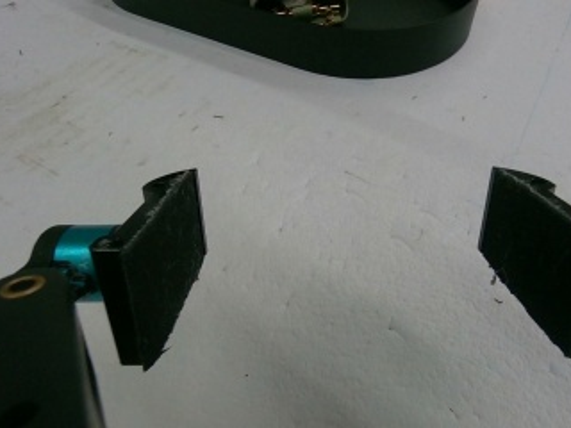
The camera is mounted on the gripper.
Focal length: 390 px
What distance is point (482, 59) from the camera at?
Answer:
23.1cm
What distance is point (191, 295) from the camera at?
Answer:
14.6cm
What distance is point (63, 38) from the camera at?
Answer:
27.2cm
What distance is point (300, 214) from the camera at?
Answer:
16.6cm
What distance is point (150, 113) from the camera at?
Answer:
21.4cm
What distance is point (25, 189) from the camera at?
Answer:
18.5cm
